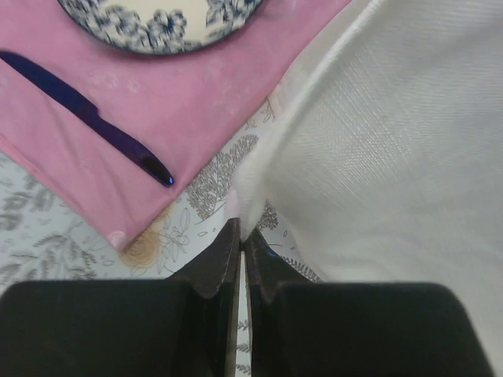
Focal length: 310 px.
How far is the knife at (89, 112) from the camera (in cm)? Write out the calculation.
Physical size ≈ 1.7 cm
Endpoints: (83, 121), (95, 106)
Size in pixels = sqrt((95 - 83)^2 + (121 - 106)^2) = 19 px
Depth = focal length * physical size / size in pixels = 310 * 1.7 / 19 = 27.7 cm
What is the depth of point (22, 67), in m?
0.287
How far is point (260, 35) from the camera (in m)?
0.285
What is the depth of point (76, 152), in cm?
27.7
